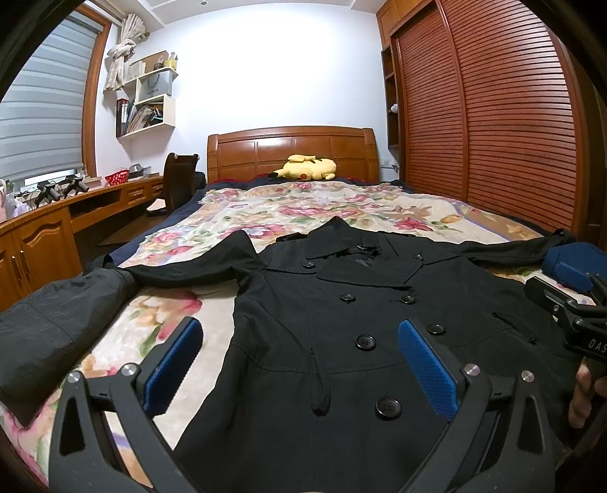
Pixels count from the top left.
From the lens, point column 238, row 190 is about 154.2 cm away.
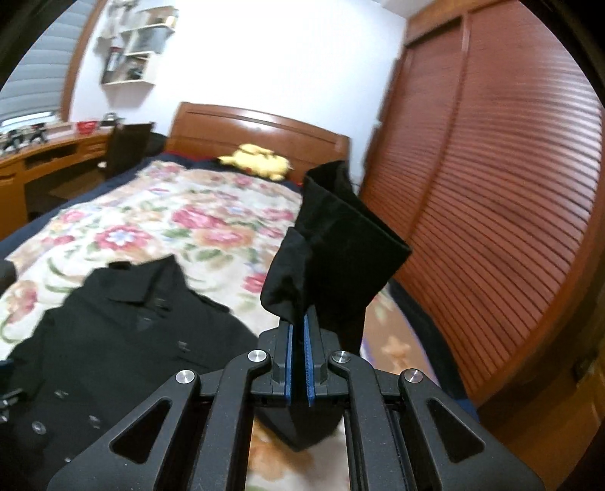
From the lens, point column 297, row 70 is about 143.5 cm away.
